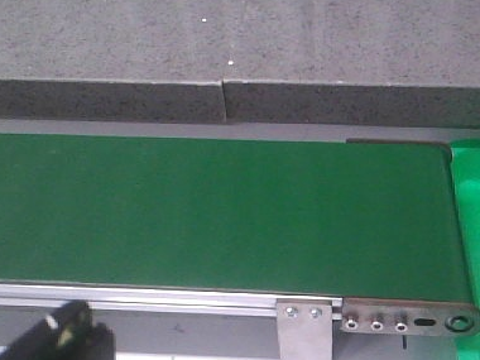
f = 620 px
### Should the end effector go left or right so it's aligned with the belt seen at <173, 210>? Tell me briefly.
Horizontally, the belt seen at <173, 210> is offset from the gripper to the left.

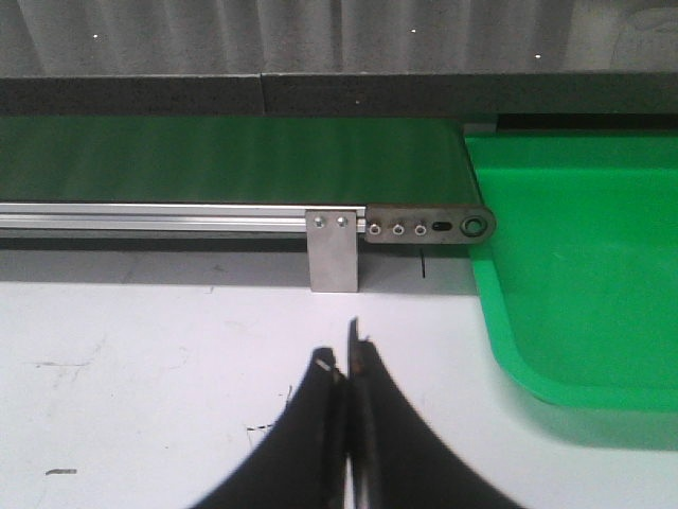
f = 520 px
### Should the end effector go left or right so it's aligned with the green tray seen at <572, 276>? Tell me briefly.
Horizontally, the green tray seen at <572, 276> is offset from the gripper to the right.

